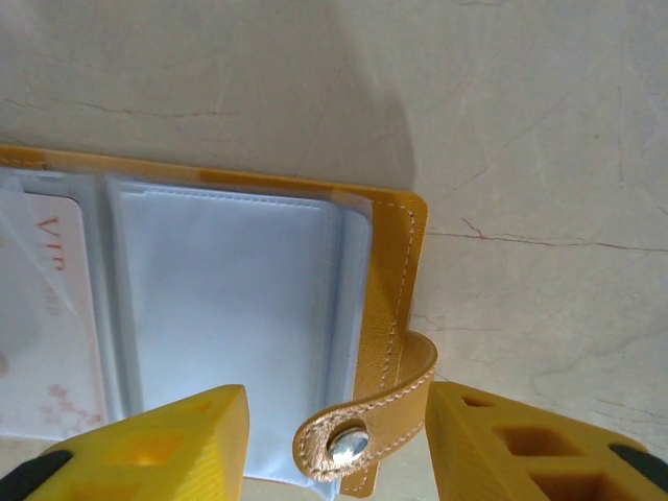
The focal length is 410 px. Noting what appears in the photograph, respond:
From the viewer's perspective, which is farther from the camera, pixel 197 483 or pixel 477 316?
pixel 477 316

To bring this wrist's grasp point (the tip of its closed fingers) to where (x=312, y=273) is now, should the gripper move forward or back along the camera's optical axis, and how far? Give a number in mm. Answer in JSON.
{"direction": "forward", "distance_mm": 18}

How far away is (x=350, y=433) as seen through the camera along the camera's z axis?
0.302ft

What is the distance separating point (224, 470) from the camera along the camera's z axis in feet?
0.247

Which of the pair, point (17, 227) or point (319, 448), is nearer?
point (319, 448)

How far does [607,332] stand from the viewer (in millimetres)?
113

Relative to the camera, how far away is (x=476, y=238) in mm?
107

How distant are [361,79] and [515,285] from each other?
6.7 cm

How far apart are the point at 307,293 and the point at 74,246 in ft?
0.218

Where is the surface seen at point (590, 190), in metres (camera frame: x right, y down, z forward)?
(0.064, -0.015, 0.100)

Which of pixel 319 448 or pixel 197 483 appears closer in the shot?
pixel 197 483

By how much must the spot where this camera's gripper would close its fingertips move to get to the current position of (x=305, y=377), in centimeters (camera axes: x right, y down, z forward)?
(-0.9, 0.2, 3.0)

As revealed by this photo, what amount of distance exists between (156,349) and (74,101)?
0.236 ft

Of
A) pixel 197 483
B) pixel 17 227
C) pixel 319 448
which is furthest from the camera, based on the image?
pixel 17 227

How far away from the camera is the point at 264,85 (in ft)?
0.324

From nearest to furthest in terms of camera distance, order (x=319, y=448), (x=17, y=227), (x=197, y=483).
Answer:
(x=197, y=483), (x=319, y=448), (x=17, y=227)

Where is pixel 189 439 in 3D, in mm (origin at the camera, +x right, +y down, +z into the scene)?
(-23, 31, 67)

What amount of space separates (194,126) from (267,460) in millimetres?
106

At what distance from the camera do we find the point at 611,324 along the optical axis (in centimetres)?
11.2

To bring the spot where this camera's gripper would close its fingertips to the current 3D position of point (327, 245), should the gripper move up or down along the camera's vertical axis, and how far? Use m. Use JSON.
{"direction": "up", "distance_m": 0.037}

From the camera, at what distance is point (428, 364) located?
10.7 cm

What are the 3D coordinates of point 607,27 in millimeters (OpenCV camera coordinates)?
(60, -48, 88)

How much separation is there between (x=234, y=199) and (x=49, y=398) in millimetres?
96

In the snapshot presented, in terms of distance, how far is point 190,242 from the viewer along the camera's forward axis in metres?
0.111

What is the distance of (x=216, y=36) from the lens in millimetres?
96

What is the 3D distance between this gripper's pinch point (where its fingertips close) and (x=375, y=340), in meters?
0.028

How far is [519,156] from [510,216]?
0.050 feet
